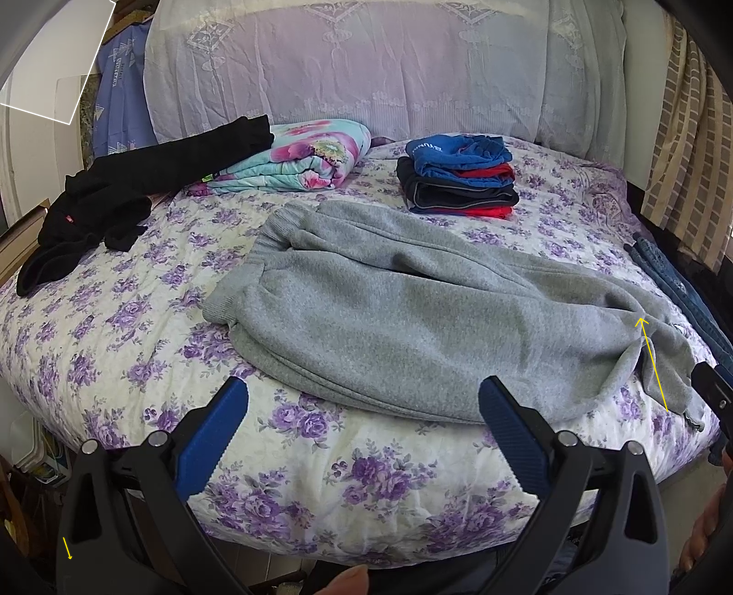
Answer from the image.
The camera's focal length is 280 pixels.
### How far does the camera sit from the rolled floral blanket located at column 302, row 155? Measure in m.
0.547

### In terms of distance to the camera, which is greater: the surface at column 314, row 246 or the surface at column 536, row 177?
surface at column 536, row 177

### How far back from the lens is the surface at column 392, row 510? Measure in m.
0.150

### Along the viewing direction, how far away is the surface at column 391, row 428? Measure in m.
0.192

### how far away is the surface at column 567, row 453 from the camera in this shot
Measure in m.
0.054

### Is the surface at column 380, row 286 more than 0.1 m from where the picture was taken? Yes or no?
yes

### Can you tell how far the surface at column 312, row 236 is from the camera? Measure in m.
0.309

